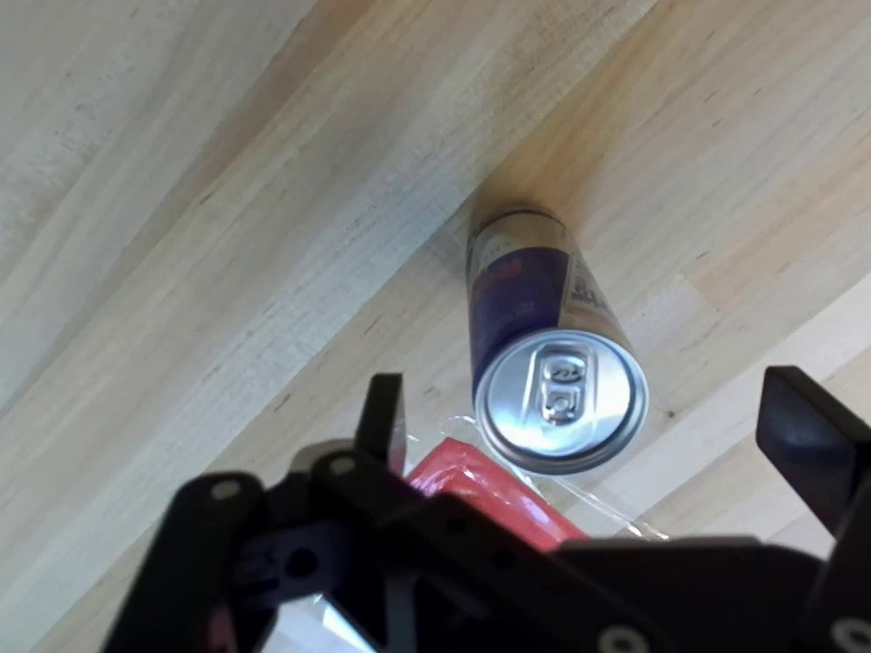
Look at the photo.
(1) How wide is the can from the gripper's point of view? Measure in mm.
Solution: 48 mm
